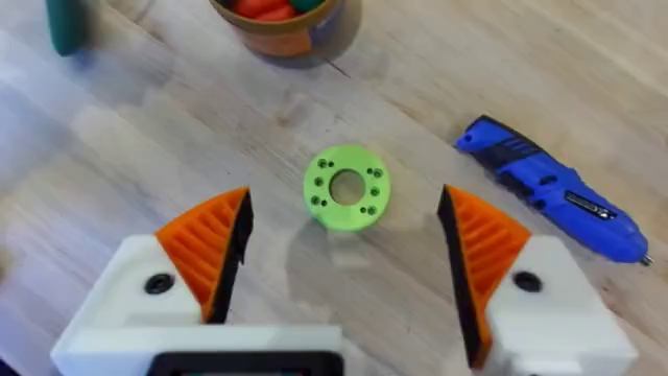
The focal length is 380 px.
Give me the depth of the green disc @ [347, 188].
16.0 in
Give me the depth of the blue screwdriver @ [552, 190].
14.4 in
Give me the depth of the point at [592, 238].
14.4 in
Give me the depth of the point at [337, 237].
15.8 in
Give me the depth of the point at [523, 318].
4.1 in
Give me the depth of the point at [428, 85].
16.7 in
